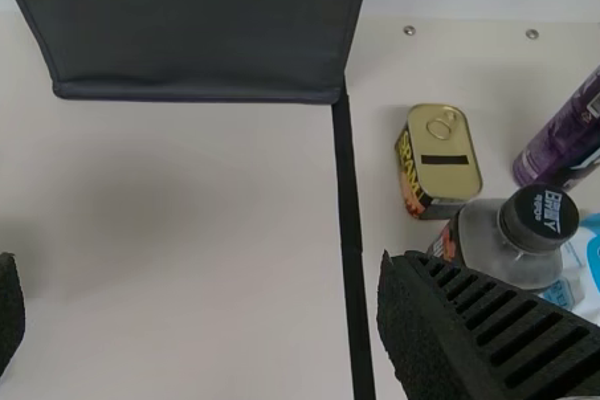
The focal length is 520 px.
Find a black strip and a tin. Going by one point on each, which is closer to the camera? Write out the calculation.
Black strip: at (345, 151), depth ≈ 52.7 cm
Tin: at (436, 154), depth ≈ 47.2 cm
Depths: 47.2 < 52.7
Answer: tin
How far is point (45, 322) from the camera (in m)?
0.444
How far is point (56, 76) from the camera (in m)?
0.530
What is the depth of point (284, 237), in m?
0.484
